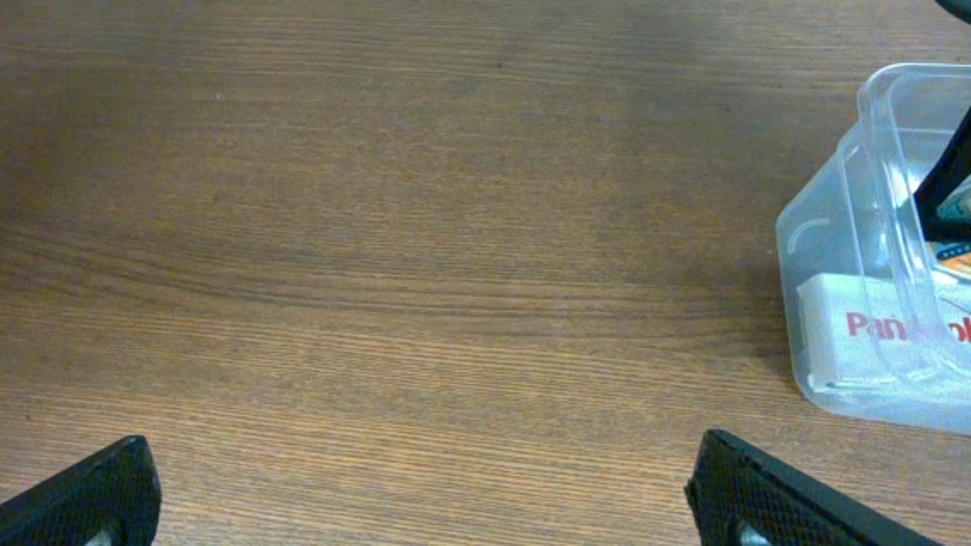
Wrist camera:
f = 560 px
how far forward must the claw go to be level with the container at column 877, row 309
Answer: 148 mm
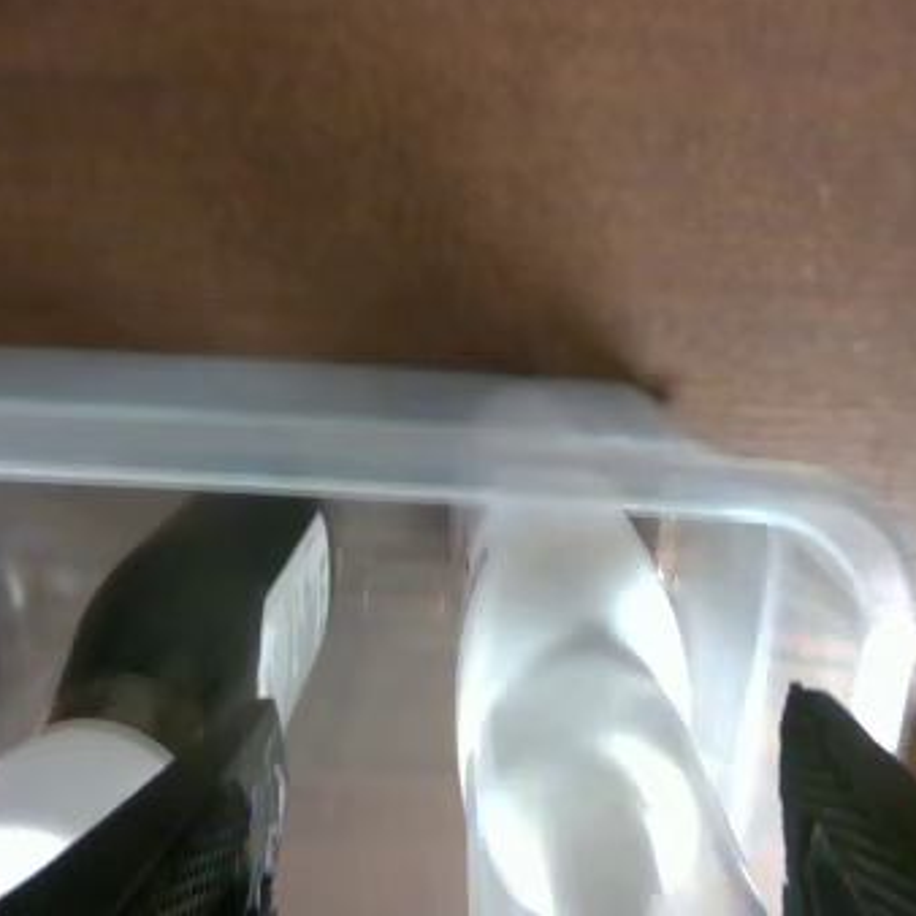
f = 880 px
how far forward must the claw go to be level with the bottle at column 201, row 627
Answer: 46 mm
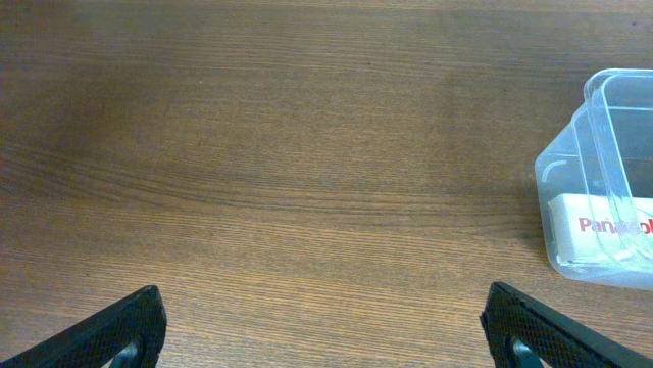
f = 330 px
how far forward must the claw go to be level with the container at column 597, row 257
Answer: 125 mm
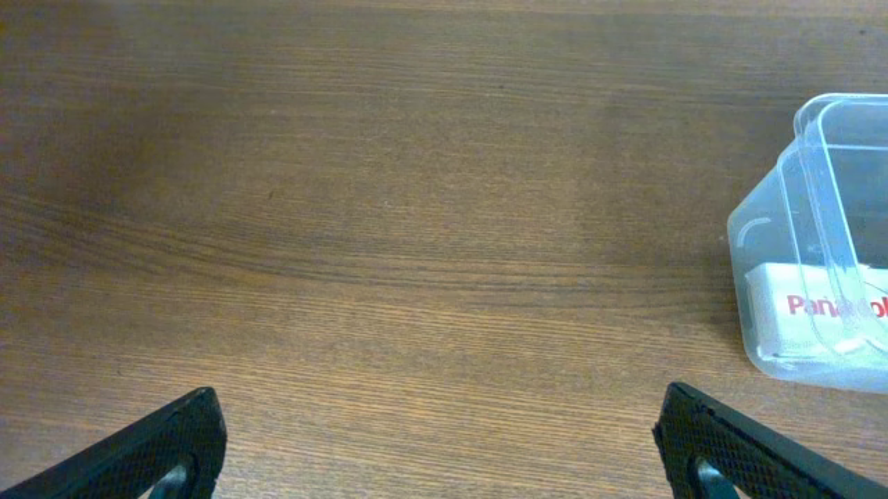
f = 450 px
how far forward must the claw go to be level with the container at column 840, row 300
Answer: 92 mm
